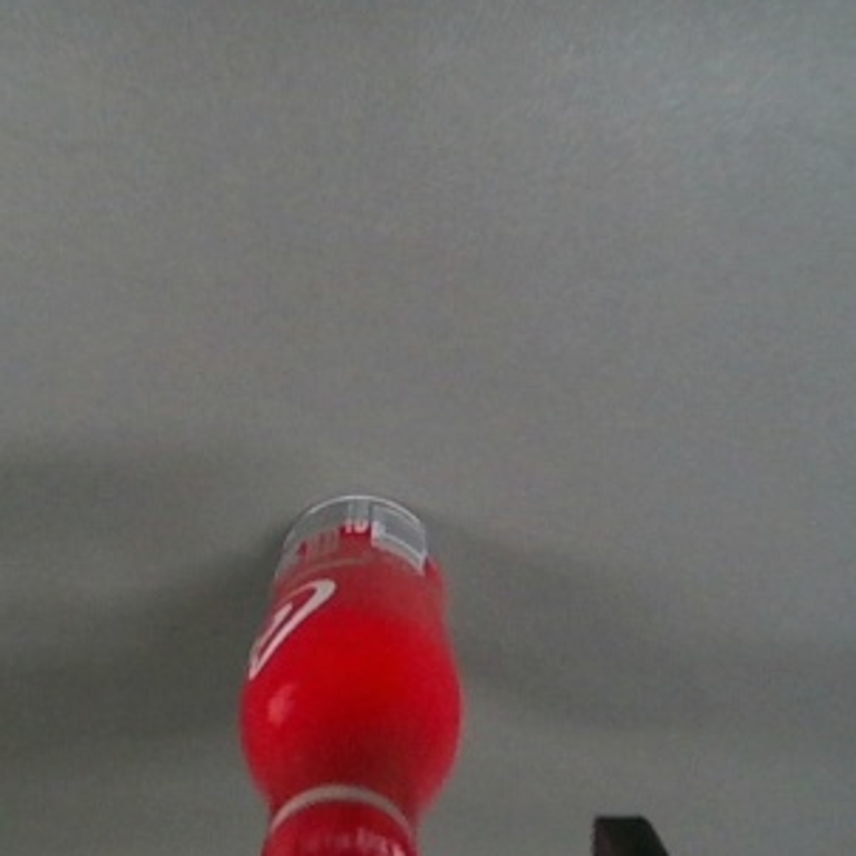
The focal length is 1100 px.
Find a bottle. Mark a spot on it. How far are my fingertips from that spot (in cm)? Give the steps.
Where the fingertips would meet: at (261, 839), depth ≈ 15.5 cm
Bottle: at (352, 701), depth ≈ 22.4 cm
Ahead = object depth − fingertip depth = 22.4 − 15.5 = 6.9 cm
Right of the fingertips ≈ 1.4 cm
Down from the fingertips ≈ -0.5 cm
Straight-line distance = √(ahead² + right² + down²) = √(6.9² + 1.4² + (-0.5)²) = 7.1 cm
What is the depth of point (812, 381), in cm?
33.6
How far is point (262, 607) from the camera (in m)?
0.354
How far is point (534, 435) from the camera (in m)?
0.341
